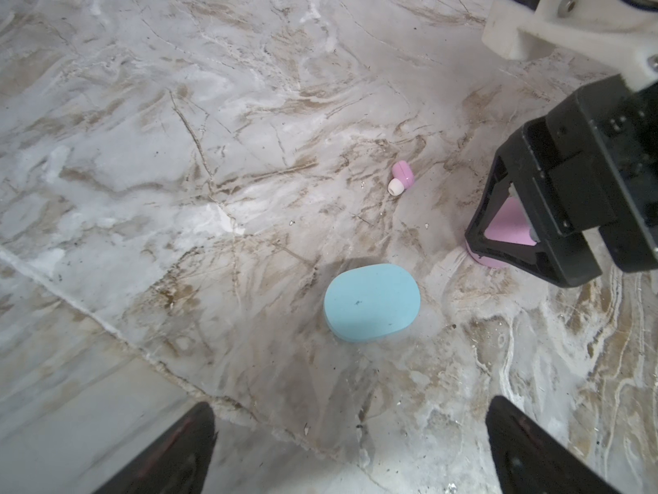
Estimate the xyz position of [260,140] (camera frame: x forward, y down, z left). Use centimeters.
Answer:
(23.5, -8.0, 5.5)

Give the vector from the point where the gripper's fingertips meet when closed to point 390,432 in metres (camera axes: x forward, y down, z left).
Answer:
(0.066, 0.048, -0.030)

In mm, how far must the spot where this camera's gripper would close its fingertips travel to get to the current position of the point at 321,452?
82

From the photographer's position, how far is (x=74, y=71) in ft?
0.829

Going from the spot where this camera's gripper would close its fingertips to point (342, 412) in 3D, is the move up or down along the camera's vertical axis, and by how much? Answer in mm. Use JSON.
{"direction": "down", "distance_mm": 37}

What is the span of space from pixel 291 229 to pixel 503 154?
0.454 feet

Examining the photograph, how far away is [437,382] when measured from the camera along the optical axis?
6.63 inches

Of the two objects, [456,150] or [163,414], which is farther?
[456,150]

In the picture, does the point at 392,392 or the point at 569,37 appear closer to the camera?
the point at 569,37

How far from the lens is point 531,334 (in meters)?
0.182

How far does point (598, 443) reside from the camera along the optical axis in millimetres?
157

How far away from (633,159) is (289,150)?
0.667ft

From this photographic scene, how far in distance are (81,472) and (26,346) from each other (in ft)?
0.249

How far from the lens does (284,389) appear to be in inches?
6.49

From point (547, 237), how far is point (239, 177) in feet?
0.656

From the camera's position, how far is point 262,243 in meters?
0.200

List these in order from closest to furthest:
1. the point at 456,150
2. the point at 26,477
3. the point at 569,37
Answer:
1. the point at 569,37
2. the point at 26,477
3. the point at 456,150

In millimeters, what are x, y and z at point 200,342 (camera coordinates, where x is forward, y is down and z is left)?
(174, 55, 78)

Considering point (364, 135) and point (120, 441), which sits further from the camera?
point (364, 135)

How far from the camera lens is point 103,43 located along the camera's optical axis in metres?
0.267

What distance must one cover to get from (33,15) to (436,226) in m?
0.392

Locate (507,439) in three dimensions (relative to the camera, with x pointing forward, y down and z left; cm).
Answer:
(7.5, 5.2, -5.2)

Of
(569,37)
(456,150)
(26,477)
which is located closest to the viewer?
(569,37)

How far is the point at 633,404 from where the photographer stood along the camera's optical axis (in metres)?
0.166

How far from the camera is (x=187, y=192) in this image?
0.214 m

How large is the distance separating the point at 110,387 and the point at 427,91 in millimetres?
324

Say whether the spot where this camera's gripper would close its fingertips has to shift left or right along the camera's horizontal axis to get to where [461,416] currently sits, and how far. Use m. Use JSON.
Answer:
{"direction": "right", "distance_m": 0.076}
